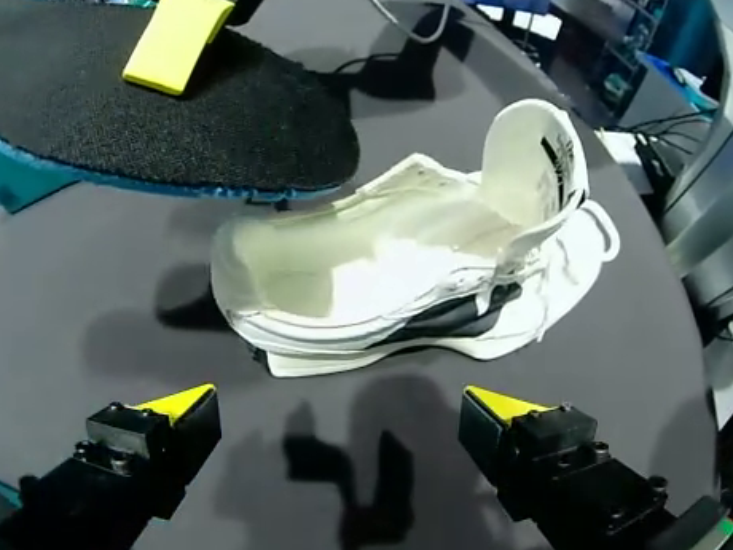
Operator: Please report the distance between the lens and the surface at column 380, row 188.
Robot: Measured from the camera, the surface at column 380, row 188 is 17.8 cm away.
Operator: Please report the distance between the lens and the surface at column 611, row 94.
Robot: Measured from the camera, the surface at column 611, row 94 is 160.4 cm away.
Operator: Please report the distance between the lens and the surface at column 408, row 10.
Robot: Measured from the camera, the surface at column 408, row 10 is 52.1 cm away.
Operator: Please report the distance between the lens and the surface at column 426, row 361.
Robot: Measured from the camera, the surface at column 426, row 361 is 24.1 cm away.
